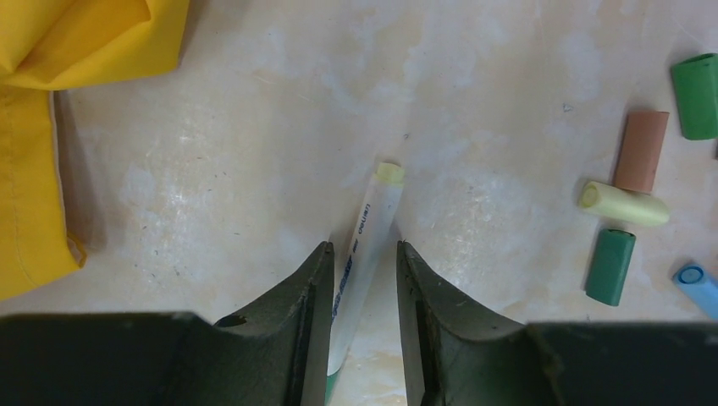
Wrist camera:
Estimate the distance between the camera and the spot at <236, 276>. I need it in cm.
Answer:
15.5 centimetres
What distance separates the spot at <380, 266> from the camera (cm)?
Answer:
15.6 centimetres
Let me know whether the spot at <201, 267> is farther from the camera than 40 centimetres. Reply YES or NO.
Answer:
NO
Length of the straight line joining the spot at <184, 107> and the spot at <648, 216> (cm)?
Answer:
18.4 centimetres
